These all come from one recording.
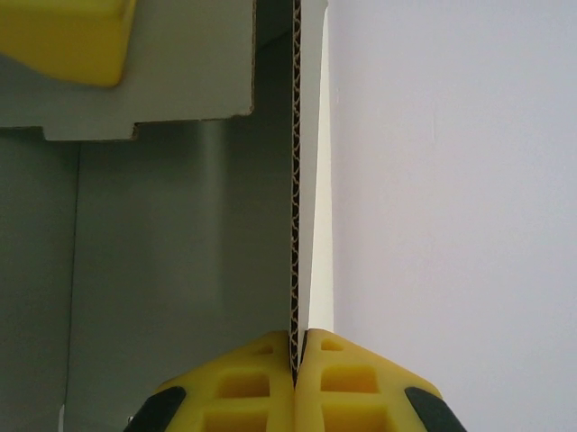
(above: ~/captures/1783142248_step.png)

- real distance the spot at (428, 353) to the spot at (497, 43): 38 centimetres
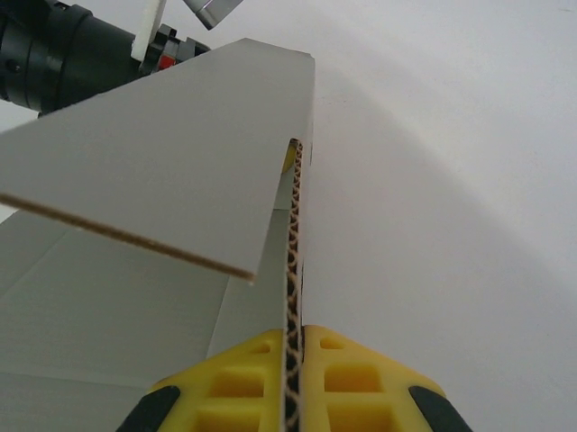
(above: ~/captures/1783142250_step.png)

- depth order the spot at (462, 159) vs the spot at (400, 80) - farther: the spot at (400, 80)
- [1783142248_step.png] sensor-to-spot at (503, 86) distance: 38 centimetres
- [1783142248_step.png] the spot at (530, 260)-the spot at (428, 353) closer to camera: the spot at (530, 260)
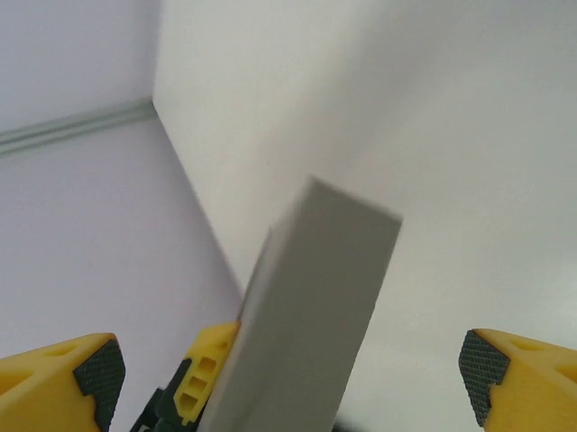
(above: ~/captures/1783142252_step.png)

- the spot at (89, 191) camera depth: 72 centimetres
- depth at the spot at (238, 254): 67 centimetres
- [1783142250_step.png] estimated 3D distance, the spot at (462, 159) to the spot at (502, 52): 13 centimetres
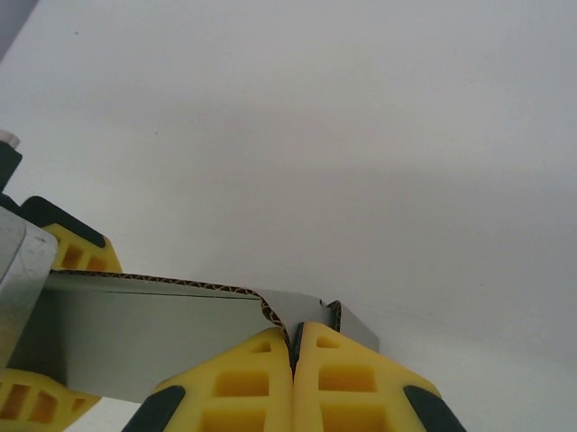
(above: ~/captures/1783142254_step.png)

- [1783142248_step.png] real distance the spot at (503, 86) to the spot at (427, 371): 37 centimetres
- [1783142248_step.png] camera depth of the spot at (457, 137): 41 centimetres
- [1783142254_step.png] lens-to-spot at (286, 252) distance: 24 centimetres
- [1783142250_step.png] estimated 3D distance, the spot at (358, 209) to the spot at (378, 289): 6 centimetres
